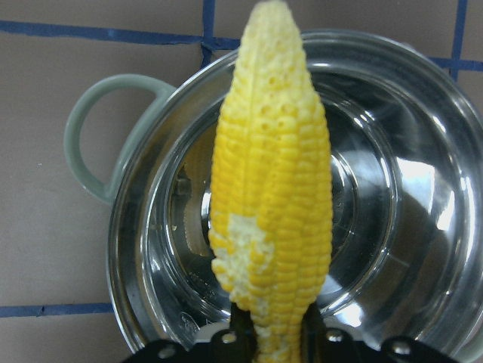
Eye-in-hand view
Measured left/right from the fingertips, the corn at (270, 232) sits 0.003 m to the left.
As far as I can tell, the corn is 0.120 m from the camera.
